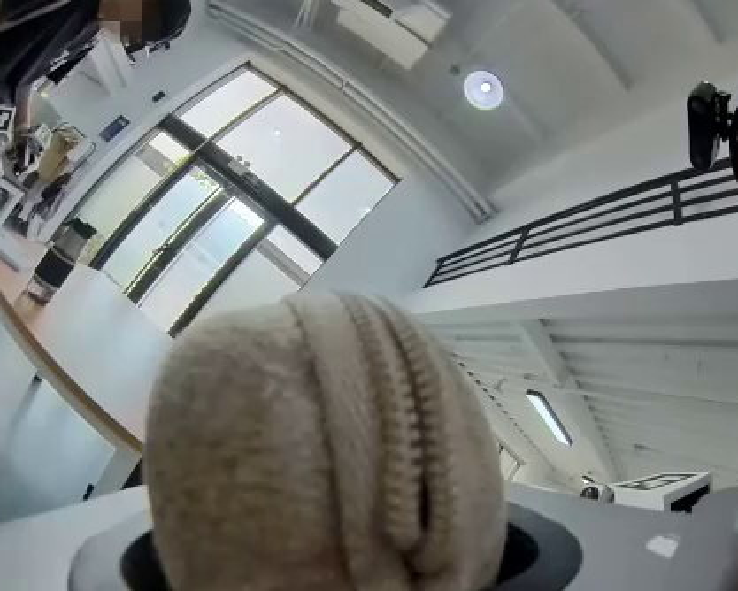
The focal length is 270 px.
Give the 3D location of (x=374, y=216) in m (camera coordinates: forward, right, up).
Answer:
(3.906, 0.084, 1.145)

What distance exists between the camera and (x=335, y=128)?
4.148 meters

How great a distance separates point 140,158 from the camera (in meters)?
3.045

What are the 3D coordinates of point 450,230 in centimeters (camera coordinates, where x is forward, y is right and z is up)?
(428.6, 129.8, 104.8)

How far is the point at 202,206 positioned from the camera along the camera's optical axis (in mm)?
3317

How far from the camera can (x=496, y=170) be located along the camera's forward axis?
433.5cm

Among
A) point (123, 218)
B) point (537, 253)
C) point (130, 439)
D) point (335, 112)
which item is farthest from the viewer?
point (335, 112)

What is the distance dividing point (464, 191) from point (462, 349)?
246.0cm

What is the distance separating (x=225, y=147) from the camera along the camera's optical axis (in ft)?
11.484

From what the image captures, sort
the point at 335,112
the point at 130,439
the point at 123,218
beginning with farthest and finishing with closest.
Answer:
the point at 335,112, the point at 123,218, the point at 130,439

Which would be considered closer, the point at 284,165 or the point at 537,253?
the point at 537,253

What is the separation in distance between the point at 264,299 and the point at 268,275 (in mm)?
347

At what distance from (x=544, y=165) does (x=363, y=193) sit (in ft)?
8.632

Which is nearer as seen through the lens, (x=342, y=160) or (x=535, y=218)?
(x=535, y=218)

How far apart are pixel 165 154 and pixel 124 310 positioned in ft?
11.962

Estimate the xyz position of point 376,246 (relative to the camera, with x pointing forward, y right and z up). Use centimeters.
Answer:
(384.7, 10.3, 69.4)

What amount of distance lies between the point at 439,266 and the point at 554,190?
1.857 m

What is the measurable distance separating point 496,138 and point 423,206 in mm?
1615

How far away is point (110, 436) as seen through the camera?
1.144ft

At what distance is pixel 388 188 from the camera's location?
14.188 feet

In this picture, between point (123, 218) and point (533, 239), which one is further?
point (123, 218)

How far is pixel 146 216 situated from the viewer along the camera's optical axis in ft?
9.871

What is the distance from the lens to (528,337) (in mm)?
2049
